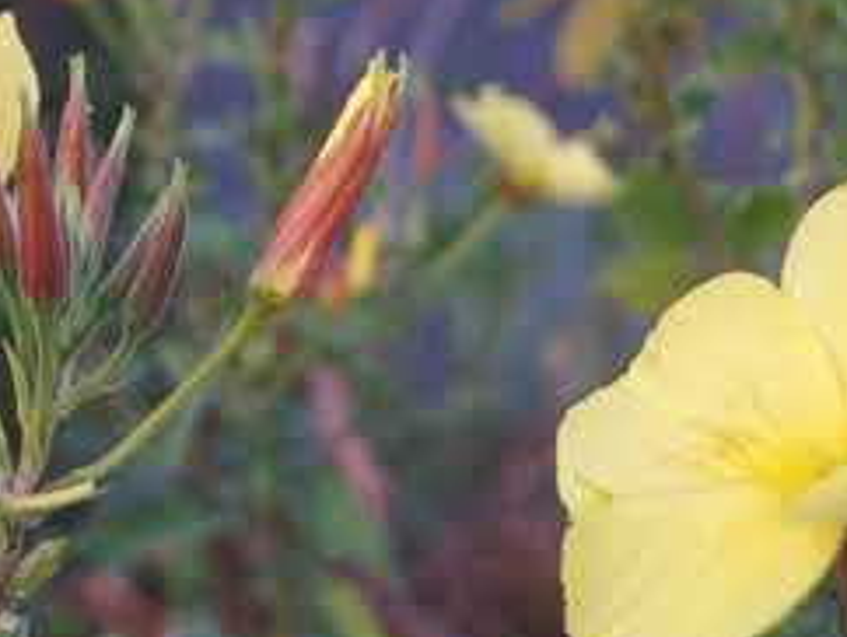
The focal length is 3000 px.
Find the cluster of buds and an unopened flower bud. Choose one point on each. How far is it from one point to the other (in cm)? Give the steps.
Cluster of buds: pixel (75, 246), depth ≈ 44.2 cm
Unopened flower bud: pixel (330, 187), depth ≈ 44.7 cm
Difference in the image plane ≈ 3.9 cm
Depth difference = 44.7 - 44.2 = 0.5 cm
Distance = √(difference in the image plane² + depth difference²) = √(3.9² + 0.5²) = 3.9 cm
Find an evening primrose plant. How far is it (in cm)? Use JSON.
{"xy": [47, 274], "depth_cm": 42.6}
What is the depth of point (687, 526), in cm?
42.8
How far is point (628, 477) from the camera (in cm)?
44.4
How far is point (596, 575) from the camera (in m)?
0.42
